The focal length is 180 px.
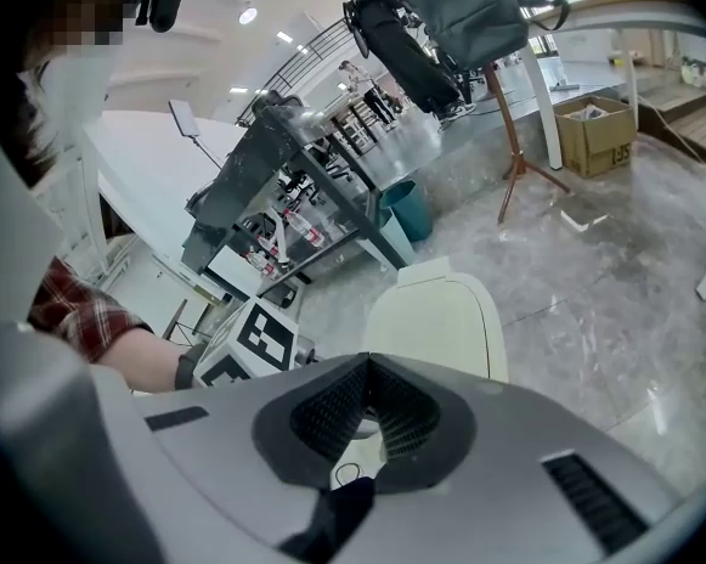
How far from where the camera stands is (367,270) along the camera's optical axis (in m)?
1.178

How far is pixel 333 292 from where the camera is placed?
1.303 m

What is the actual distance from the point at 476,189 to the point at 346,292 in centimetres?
104.2

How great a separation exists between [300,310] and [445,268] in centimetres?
133.6

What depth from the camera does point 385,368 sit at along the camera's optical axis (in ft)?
0.306

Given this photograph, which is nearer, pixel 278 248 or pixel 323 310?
pixel 278 248

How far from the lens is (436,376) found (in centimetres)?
7.5

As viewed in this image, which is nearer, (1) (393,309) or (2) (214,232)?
(1) (393,309)

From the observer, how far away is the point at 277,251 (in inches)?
53.15

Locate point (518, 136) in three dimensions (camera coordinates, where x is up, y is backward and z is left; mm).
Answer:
(769, -572, -876)

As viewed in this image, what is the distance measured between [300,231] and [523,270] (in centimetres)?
96.3

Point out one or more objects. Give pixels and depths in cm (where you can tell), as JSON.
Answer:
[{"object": "cardboard box", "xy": [598, 122]}, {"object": "teal bin", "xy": [405, 210], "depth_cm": 83.3}]

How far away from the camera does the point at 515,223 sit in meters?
0.617

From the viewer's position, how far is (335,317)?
1129 mm

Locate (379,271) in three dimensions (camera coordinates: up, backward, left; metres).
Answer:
(0.062, -1.091, -0.161)

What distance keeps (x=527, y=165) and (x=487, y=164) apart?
27.5 cm

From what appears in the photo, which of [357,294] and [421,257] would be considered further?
[357,294]

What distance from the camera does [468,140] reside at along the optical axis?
27.24 inches
